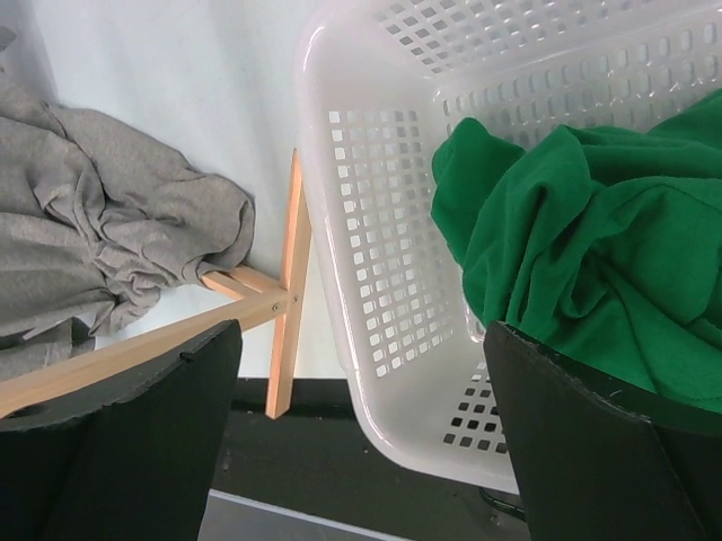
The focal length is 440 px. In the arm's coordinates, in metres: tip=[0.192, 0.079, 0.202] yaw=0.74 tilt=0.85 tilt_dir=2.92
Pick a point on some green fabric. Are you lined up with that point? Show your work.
Green fabric: pixel (584, 237)
Spot straight below the gripper: (461, 272)
Error right in the picture: about 0.059 m
Error up in the picture: about 0.027 m
Picture right, in the arm's axes = (cos(yaw), sin(yaw)) = (cos(0.74), sin(0.74)) = (0.738, 0.674)
Picture up, in the arm's axes = (-sin(yaw), cos(yaw)) = (-0.674, 0.738)
Move = error right * picture right + error up * picture up = 0.059 * (0.738, 0.674) + 0.027 * (-0.674, 0.738) = (0.025, 0.060) m
Target = tip + move = (0.192, 0.079) + (0.025, 0.060) = (0.217, 0.139) m
Distance to move = sqrt(0.025^2 + 0.060^2) = 0.065 m
Lined up (within 0.02 m)? 0.065 >= 0.02, so no
